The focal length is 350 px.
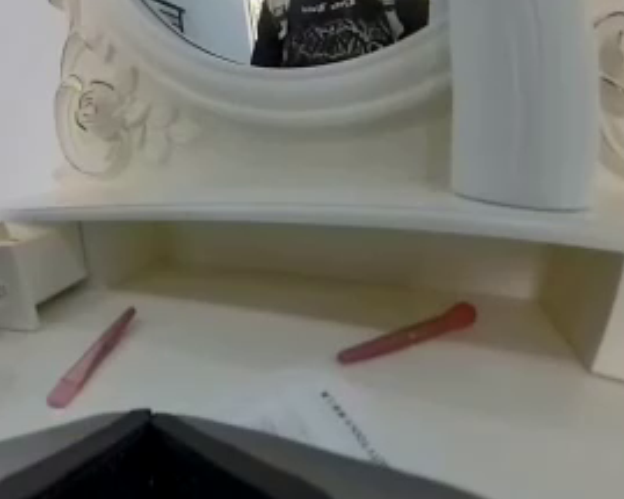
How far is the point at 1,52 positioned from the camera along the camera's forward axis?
0.346 metres

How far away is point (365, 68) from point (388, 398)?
228mm

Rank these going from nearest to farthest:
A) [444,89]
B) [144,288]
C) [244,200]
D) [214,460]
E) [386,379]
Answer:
[214,460]
[386,379]
[244,200]
[444,89]
[144,288]

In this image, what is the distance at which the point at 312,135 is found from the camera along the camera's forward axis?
0.994ft

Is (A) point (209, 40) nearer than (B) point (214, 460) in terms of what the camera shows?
No

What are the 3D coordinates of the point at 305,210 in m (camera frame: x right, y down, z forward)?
(-0.004, -0.023, 0.214)

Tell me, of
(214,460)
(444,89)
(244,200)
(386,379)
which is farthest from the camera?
(444,89)

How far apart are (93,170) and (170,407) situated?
32.4 centimetres

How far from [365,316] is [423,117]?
158mm

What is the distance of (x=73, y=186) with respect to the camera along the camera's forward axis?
1.215ft

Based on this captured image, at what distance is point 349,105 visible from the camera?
0.280m

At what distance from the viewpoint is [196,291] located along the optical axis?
0.991 ft

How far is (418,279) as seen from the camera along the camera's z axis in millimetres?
318

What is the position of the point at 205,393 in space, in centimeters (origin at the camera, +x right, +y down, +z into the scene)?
(-5.3, 7.9, 17.7)

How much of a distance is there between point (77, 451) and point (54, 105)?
440 mm

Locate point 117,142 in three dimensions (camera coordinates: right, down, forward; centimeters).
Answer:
(-21.1, -12.5, 34.2)

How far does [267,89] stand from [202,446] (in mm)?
276

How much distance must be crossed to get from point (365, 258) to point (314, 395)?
0.528 ft

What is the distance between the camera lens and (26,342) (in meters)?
0.194

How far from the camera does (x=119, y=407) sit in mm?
155

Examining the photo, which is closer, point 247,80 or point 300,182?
point 247,80

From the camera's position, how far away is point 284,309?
277 millimetres

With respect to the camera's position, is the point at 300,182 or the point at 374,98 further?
the point at 300,182
